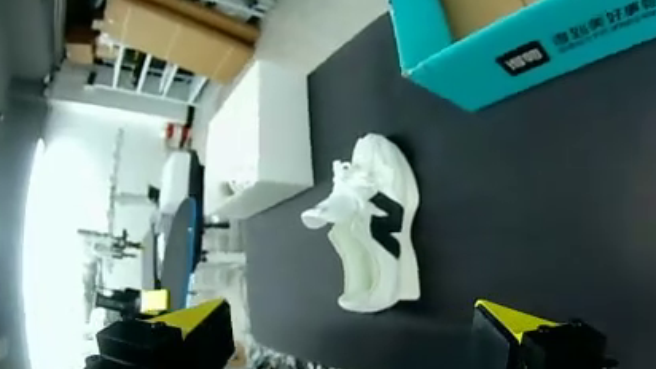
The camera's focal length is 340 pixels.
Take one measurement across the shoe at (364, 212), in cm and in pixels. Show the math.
Real span ≈ 24.7 cm
Opposite edges: (342, 162), (403, 302)
Span in pixels = √((403 − 342)² + (302 − 162)²) = 153 px
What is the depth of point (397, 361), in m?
0.52
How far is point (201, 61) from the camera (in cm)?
330.0
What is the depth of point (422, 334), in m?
0.49
